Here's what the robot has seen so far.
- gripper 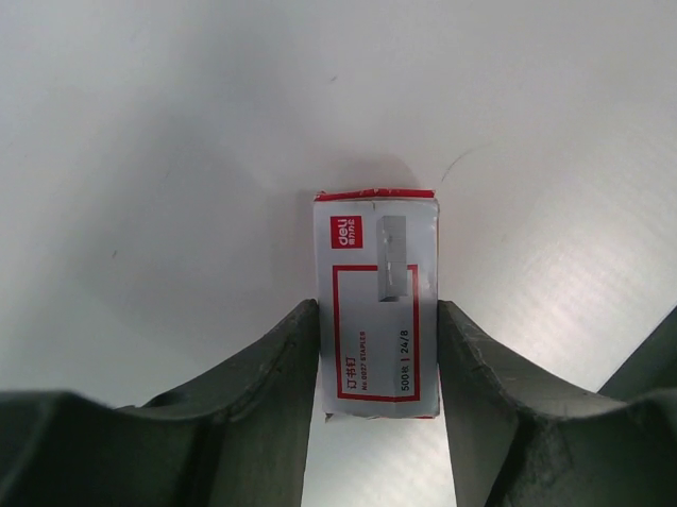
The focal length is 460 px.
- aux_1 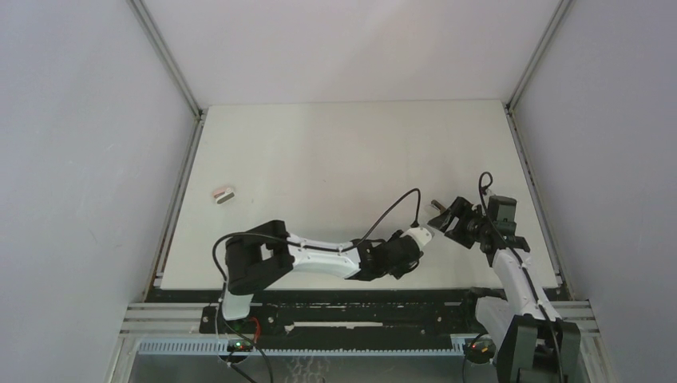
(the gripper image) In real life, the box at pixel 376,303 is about 2.7 inches long.
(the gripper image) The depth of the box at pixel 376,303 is 5.4 inches.
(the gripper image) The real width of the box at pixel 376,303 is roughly 1.4 inches.
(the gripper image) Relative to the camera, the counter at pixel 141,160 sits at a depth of 6.2 inches.
